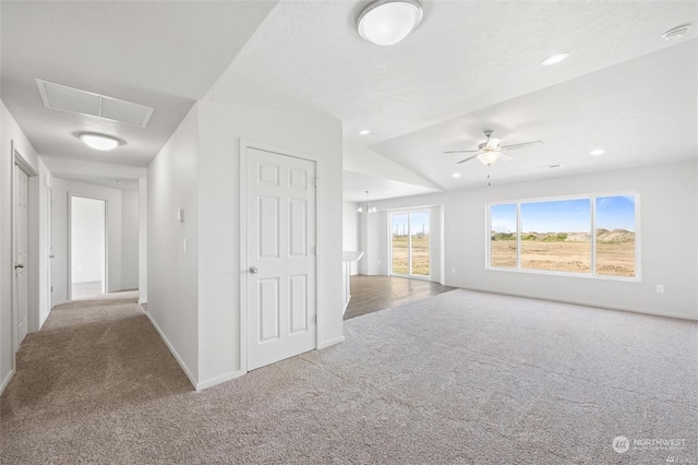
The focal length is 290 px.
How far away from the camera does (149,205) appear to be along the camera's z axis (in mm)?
4418

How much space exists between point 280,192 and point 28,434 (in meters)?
2.38

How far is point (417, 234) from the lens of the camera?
861 cm

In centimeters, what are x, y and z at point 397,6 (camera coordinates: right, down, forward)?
(26, -120, 156)

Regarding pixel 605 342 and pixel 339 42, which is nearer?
pixel 339 42

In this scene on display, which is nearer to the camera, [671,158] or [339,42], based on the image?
[339,42]

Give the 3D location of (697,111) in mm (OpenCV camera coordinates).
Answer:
(3880, -1342, 3271)

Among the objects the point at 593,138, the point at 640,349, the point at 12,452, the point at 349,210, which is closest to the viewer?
the point at 12,452

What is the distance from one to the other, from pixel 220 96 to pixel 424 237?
6922 mm

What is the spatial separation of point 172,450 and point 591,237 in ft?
22.5

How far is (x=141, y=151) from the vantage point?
3.90 meters

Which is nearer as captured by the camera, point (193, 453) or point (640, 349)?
point (193, 453)

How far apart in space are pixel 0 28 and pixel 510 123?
179 inches

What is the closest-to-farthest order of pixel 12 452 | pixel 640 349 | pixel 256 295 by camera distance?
pixel 12 452, pixel 256 295, pixel 640 349

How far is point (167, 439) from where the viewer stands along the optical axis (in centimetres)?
181

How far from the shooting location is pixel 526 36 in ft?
6.33

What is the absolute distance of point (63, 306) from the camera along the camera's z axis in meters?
5.12

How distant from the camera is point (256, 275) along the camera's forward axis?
2738mm

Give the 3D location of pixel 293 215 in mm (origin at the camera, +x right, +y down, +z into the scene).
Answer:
(-563, -173, 3004)

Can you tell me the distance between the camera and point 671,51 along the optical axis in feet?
8.20

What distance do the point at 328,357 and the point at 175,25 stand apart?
2.88 meters

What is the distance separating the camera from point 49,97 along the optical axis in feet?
7.80

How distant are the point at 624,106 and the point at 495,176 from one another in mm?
2598
